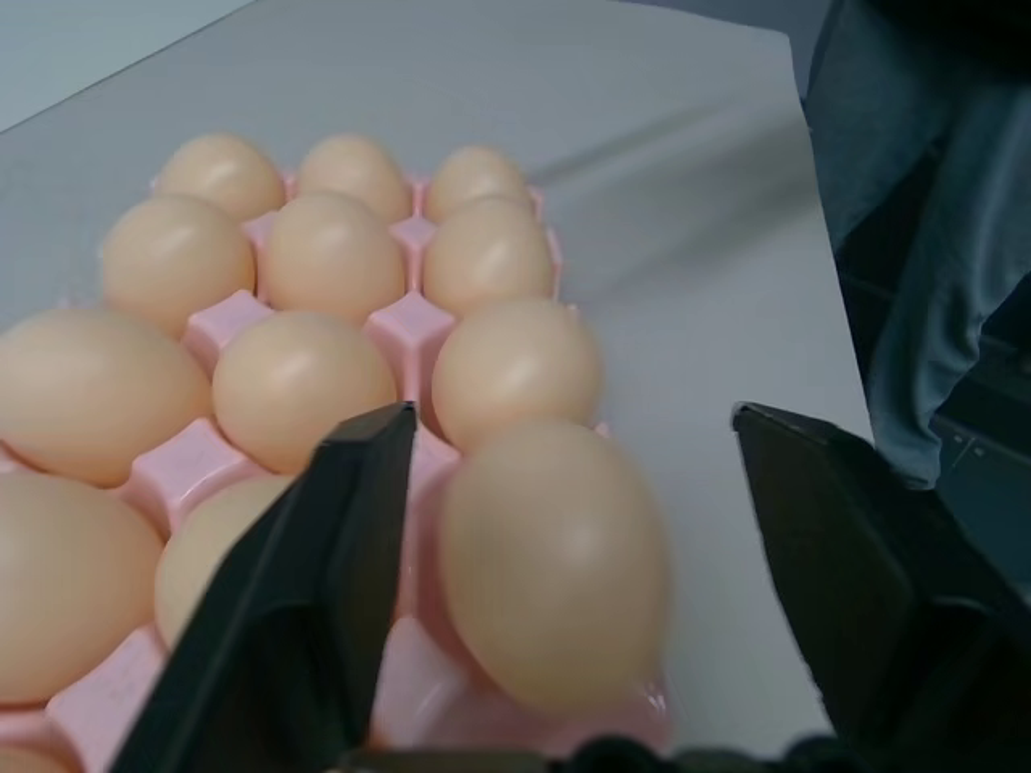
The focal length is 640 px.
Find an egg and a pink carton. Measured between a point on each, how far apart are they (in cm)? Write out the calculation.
Egg: pixel (302, 371), depth ≈ 13.7 cm
Pink carton: pixel (438, 701), depth ≈ 10.5 cm
Difference across the image ≈ 6.5 cm
Depth difference = 13.7 - 10.5 = 3.2 cm
Straight-line distance = √(difference across the image² + depth difference²) = √(6.5² + 3.2²) = 7.2 cm
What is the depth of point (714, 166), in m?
0.321
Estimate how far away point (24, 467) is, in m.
0.130
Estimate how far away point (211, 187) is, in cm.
20.2
